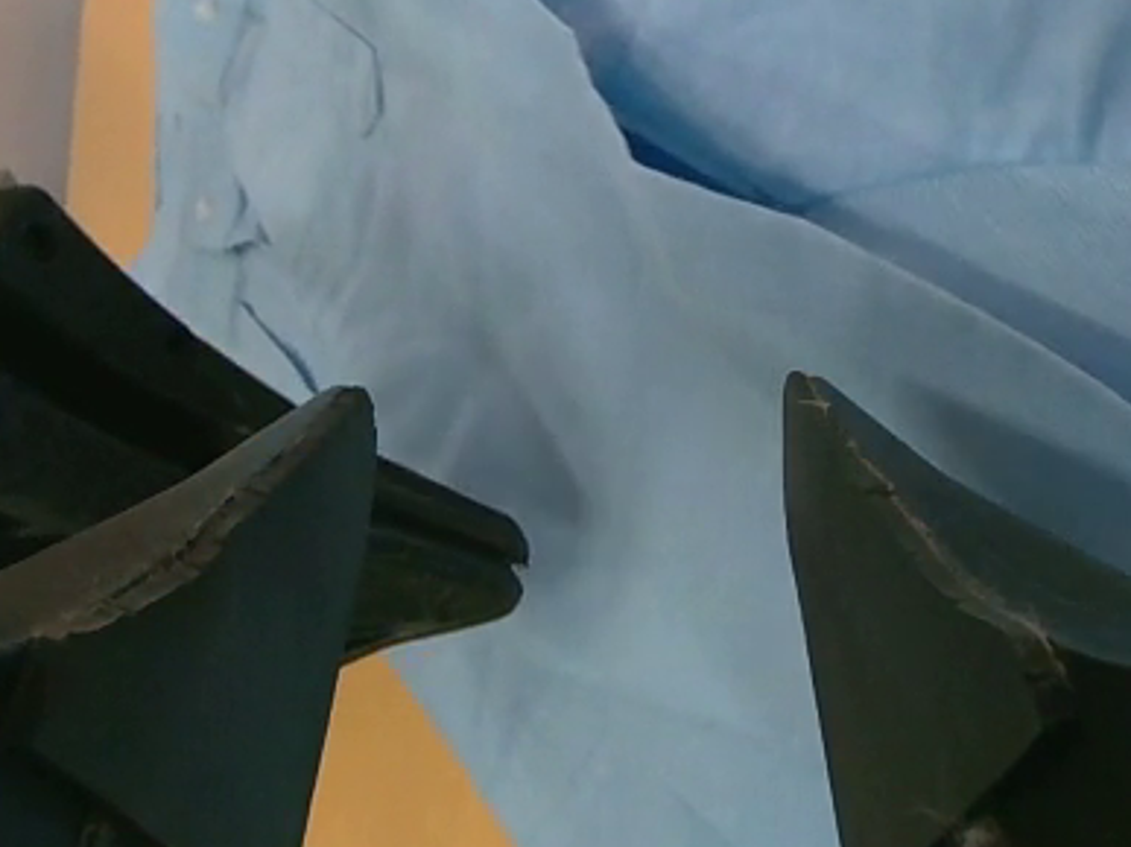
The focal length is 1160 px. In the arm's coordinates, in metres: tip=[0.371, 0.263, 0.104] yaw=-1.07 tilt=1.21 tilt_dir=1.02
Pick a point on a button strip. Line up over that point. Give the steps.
Button strip: at (217, 118)
Where the gripper would land: (892, 390)
Gap right in the picture ≈ -0.334 m
Gap up in the picture ≈ 0.100 m
Picture right, in the arm's axes = (cos(yaw), sin(yaw)) = (cos(-1.07), sin(-1.07)) = (0.480, -0.877)
Picture up, in the arm's axes = (-sin(yaw), cos(yaw)) = (0.877, 0.480)
Move = gap right × picture right + gap up × picture up = -0.334 × (0.480, -0.877) + 0.100 × (0.877, 0.480) = (-0.073, 0.341) m
Target = tip + move = (0.371, 0.263) + (-0.073, 0.341) = (0.298, 0.604) m
Length of the move = √((-0.073)² + 0.341²) = 0.349 m
Lined up before the move (within 0.02 m)? 0.349 ≥ 0.02, so no
